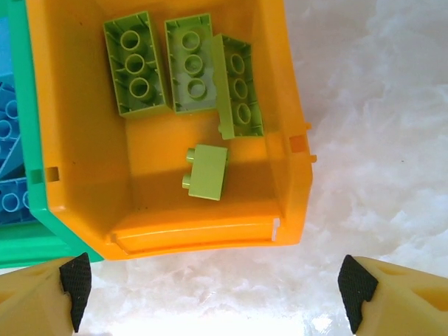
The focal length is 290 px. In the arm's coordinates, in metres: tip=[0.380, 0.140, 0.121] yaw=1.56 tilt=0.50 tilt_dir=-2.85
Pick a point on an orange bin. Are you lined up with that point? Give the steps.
Orange bin: pixel (116, 170)
Going straight down, the gripper lands at: (232, 229)
Error right in the image ≈ -0.076 m
Error up in the image ≈ 0.033 m
Image right, in the arm's axes = (cos(yaw), sin(yaw)) = (cos(1.56), sin(1.56)) = (0.011, 1.000)
Image up, in the arm's axes = (-sin(yaw), cos(yaw)) = (-1.000, 0.011)
Move = error right * image right + error up * image up = -0.076 * (0.011, 1.000) + 0.033 * (-1.000, 0.011) = (-0.034, -0.076) m
New position = tip + move = (0.380, 0.140) + (-0.034, -0.076) = (0.346, 0.064) m
Length of the move = sqrt((-0.034)^2 + (-0.076)^2) = 0.083 m
Lined up (within 0.02 m)? 0.083 >= 0.02, so no
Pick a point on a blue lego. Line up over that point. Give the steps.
Blue lego: pixel (2, 199)
Going straight down, the gripper lands at: (232, 229)
Error right in the image ≈ -0.161 m
Error up in the image ≈ 0.012 m
Image right, in the arm's axes = (cos(yaw), sin(yaw)) = (cos(1.56), sin(1.56)) = (0.011, 1.000)
Image up, in the arm's axes = (-sin(yaw), cos(yaw)) = (-1.000, 0.011)
Move = error right * image right + error up * image up = -0.161 * (0.011, 1.000) + 0.012 * (-1.000, 0.011) = (-0.014, -0.161) m
New position = tip + move = (0.380, 0.140) + (-0.014, -0.161) = (0.366, -0.021) m
Length of the move = sqrt((-0.014)^2 + (-0.161)^2) = 0.162 m
Lined up already (within 0.02 m)? 0.162 >= 0.02, so no
